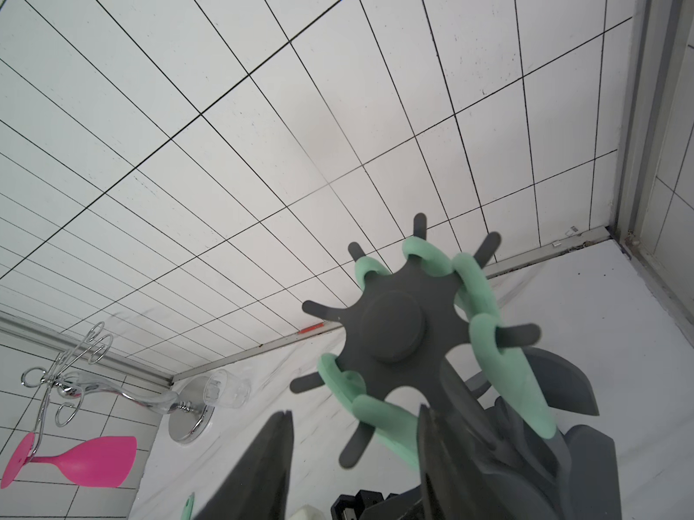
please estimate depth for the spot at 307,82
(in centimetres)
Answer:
Roughly 33 cm.
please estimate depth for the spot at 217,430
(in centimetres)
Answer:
Around 69 cm.
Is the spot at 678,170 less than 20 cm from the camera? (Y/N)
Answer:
N
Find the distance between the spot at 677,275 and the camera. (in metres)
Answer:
Roughly 0.41 m.
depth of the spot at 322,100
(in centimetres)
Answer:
Around 34 cm.
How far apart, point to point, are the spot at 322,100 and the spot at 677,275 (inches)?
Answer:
Roughly 22 in.
